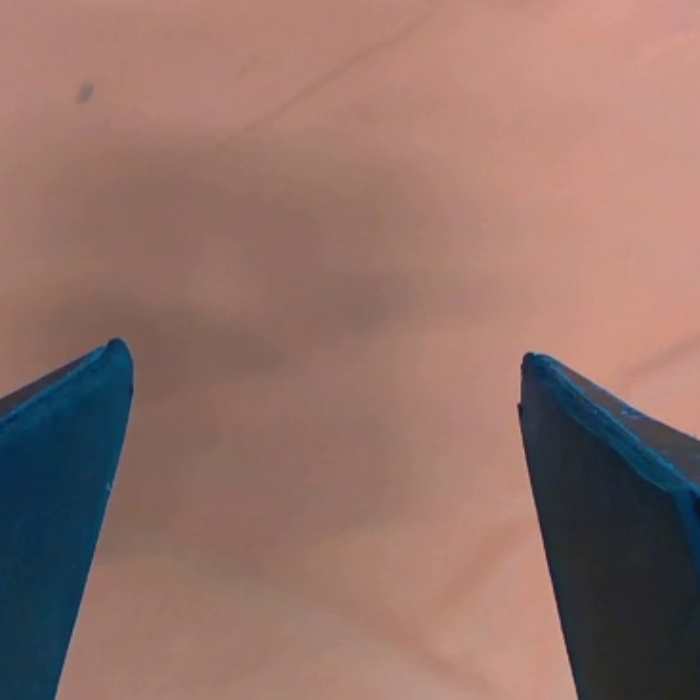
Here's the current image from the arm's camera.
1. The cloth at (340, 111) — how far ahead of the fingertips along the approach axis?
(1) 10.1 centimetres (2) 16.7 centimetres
1
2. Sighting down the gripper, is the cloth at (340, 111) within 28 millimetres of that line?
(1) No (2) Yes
2
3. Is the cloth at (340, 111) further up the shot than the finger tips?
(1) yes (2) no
1
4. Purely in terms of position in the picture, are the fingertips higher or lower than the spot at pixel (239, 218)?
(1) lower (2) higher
1
